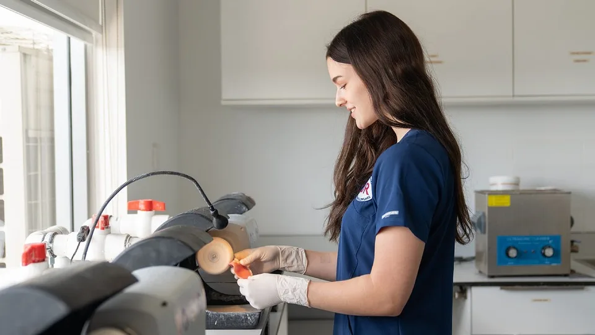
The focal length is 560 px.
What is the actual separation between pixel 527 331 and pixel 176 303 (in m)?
2.09

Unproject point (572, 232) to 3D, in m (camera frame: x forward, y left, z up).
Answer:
(2.85, -1.40, -0.33)

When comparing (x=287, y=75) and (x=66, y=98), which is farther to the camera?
(x=287, y=75)

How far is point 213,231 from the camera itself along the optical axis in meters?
1.39

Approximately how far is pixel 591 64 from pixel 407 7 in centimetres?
87

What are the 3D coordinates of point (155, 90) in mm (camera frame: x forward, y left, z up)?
(2451, 623, 335)

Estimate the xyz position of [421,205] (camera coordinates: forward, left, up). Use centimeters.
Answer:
(111, -25, -7)

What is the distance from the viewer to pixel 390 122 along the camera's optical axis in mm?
1219

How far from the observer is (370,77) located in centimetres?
121

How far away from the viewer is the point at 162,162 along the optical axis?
8.47 feet

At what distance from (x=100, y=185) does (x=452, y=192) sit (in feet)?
4.35

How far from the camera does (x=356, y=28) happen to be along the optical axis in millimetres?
1248

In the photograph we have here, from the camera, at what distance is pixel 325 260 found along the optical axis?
1587mm

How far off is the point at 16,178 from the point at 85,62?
528 millimetres

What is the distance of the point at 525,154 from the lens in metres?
2.88

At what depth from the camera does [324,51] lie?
8.22ft

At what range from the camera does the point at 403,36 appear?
47.5 inches

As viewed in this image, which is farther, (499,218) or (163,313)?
(499,218)

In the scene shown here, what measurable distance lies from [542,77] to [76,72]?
1962 mm

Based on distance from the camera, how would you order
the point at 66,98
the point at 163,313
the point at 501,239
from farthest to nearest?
the point at 501,239 → the point at 66,98 → the point at 163,313

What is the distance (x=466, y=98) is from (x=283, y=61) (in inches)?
33.3

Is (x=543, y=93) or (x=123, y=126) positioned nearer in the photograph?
(x=123, y=126)

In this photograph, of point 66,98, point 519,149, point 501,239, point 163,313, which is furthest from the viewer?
point 519,149
